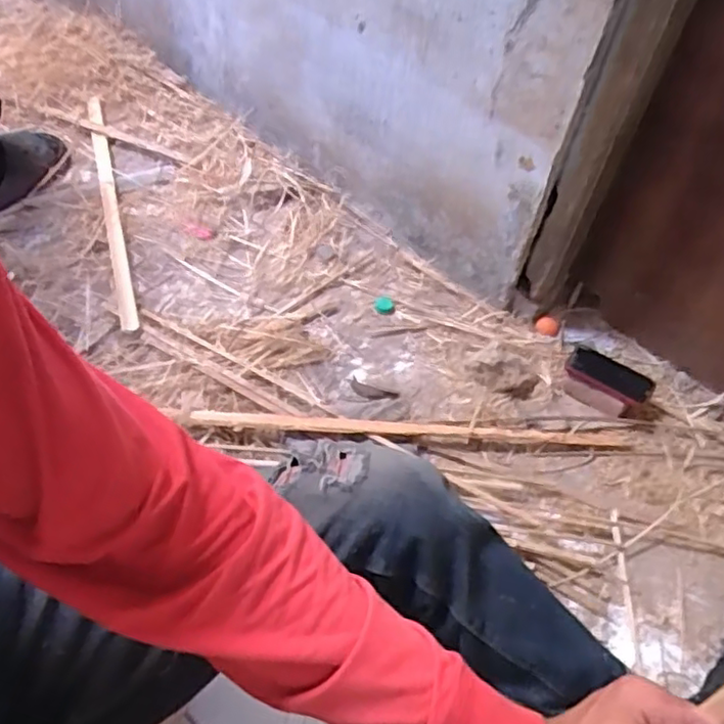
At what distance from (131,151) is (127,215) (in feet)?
0.686

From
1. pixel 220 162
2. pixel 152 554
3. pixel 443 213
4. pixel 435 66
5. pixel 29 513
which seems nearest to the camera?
pixel 29 513

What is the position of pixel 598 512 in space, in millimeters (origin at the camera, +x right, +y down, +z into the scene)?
(338, 216, 952)

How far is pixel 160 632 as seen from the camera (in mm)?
384

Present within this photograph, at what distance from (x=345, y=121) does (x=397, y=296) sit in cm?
34.5

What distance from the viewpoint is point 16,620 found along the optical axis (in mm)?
507

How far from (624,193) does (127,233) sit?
0.889 m

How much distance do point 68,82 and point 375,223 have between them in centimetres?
84.7

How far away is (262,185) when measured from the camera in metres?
1.327

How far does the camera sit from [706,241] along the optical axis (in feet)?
3.275

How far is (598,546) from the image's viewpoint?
91.7 centimetres

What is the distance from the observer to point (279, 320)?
44.16 inches

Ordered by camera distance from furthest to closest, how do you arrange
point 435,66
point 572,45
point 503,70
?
point 435,66 > point 503,70 > point 572,45

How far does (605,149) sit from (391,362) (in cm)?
45.4

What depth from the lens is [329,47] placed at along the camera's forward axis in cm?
119.4

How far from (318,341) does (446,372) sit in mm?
220

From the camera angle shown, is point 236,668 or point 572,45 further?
point 572,45

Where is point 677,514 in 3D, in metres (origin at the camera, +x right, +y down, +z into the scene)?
(0.454, 0.220, 0.959)

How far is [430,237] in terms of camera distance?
1225 mm

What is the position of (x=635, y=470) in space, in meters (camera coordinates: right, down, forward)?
(0.411, 0.164, 1.001)

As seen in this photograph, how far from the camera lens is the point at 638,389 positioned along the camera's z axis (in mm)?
1040

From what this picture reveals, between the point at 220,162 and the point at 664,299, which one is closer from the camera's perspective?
the point at 664,299

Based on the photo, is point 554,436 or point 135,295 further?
point 135,295
